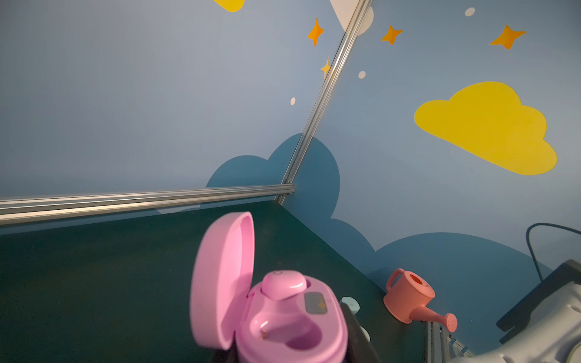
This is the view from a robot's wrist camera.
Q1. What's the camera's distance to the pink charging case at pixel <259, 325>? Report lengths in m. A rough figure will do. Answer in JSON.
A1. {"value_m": 0.08}

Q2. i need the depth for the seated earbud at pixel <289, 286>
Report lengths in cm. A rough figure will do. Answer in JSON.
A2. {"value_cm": 9}

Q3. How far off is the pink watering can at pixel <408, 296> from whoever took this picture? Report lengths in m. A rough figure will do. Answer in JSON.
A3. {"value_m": 0.58}

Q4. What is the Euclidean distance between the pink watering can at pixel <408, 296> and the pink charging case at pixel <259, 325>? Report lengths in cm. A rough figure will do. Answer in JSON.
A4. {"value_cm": 66}

